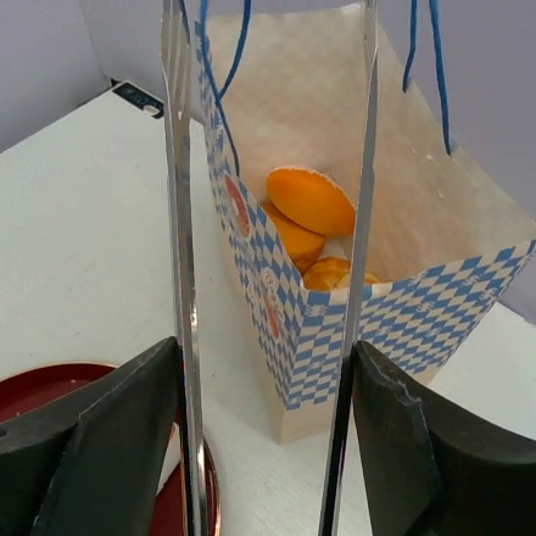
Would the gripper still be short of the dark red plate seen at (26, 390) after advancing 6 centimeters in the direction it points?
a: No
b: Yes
b

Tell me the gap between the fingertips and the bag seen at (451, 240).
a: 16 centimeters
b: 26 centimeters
b

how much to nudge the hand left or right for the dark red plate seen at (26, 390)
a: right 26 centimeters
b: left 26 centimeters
b

